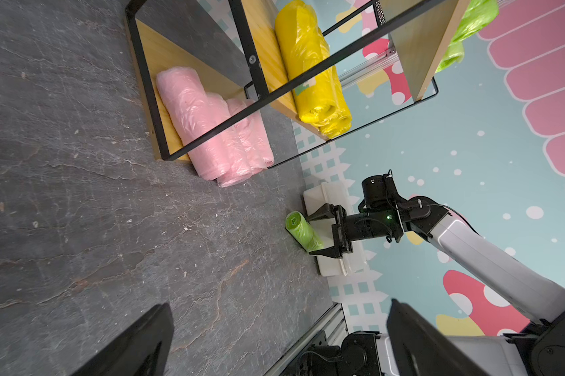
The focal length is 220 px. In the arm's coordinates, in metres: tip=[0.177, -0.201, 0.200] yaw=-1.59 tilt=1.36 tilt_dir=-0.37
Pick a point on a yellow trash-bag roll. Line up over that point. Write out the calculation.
Yellow trash-bag roll: at (301, 42)
Going straight down, the gripper lands at: (71, 350)
Gap right in the picture: about 0.010 m
Gap up in the picture: about 0.280 m
Picture right, in the arm's axes = (cos(yaw), sin(yaw)) = (cos(-1.59), sin(-1.59)) = (-0.019, -1.000)
Picture up, in the arm's axes = (-sin(yaw), cos(yaw)) = (1.000, -0.019)
Move = gap right * picture right + gap up * picture up = 0.010 * (-0.019, -1.000) + 0.280 * (1.000, -0.019) = (0.280, -0.015) m
Goal = tip + move = (0.177, -0.201) + (0.280, -0.015) = (0.457, -0.216) m
Length of the move = sqrt(0.280^2 + (-0.015)^2) = 0.280 m
Lined up before moving (within 0.02 m)? 0.280 >= 0.02, so no
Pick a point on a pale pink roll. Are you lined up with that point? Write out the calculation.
Pale pink roll: at (182, 92)
Going straight down, the gripper lands at: (71, 350)
Gap right in the picture: about -0.032 m (measured in the arm's xy plane; from this camera angle, the point appears right of the landing spot)
Gap up in the picture: about 0.264 m
Picture right, in the arm's axes = (cos(yaw), sin(yaw)) = (cos(-1.59), sin(-1.59)) = (-0.019, -1.000)
Picture up, in the arm's axes = (-sin(yaw), cos(yaw)) = (1.000, -0.019)
Move = gap right * picture right + gap up * picture up = -0.032 * (-0.019, -1.000) + 0.264 * (1.000, -0.019) = (0.265, 0.027) m
Goal = tip + move = (0.177, -0.201) + (0.265, 0.027) = (0.442, -0.174) m
Length of the move = sqrt(0.265^2 + 0.027^2) = 0.266 m
Lined up (within 0.02 m)? 0.266 >= 0.02, so no
